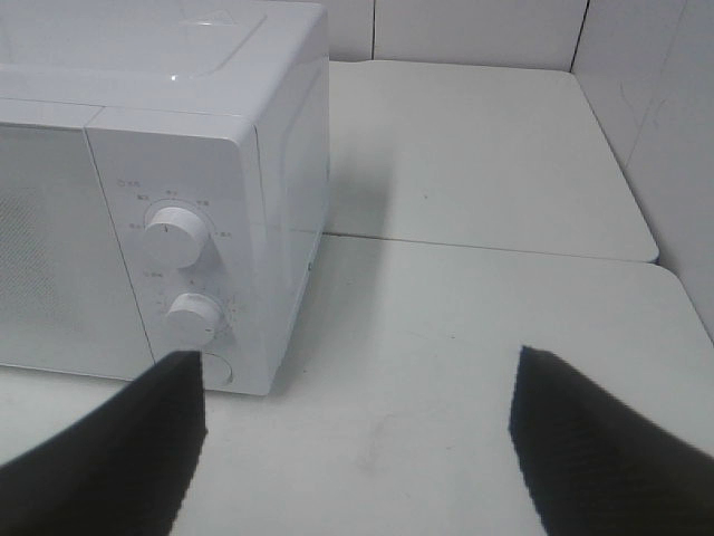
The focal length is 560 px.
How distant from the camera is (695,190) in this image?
23.79 inches

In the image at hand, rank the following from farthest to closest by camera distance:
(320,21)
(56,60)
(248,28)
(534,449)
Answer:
(320,21)
(248,28)
(56,60)
(534,449)

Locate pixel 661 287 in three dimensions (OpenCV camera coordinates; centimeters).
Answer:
(32.6, 4.4, 60.3)

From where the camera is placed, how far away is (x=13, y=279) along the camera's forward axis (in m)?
0.41

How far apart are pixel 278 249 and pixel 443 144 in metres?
0.48

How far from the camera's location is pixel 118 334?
17.08 inches

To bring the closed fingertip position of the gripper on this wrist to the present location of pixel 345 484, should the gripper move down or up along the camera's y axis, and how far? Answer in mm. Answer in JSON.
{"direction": "down", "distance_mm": 147}

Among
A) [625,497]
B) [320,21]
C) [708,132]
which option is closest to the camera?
[625,497]

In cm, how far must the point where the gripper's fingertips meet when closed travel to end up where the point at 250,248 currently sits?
25.4

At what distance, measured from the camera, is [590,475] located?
0.287 feet

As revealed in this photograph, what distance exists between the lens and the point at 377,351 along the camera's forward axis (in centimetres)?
52.2

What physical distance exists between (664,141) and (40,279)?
683mm

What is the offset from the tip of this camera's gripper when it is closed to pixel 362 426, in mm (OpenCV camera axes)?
(4, 116, 339)

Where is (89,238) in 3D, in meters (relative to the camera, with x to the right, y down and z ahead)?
(-0.179, -0.005, 0.375)

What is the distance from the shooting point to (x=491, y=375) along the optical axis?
1.650 ft

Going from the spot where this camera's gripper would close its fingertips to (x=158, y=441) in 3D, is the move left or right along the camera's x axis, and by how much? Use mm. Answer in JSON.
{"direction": "left", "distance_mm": 34}

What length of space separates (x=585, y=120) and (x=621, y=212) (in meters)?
0.27

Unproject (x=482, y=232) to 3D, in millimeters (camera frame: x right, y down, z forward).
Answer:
(151, -16, 670)

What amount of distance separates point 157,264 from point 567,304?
0.41 meters

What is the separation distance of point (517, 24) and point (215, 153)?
913 millimetres

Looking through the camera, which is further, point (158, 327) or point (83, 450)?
point (158, 327)

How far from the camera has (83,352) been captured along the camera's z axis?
45.4 centimetres

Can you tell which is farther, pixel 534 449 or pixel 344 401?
pixel 344 401

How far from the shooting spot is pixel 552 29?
1064 millimetres

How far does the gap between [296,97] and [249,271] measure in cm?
15.5

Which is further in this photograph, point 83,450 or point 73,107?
point 73,107

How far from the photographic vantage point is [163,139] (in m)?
0.32
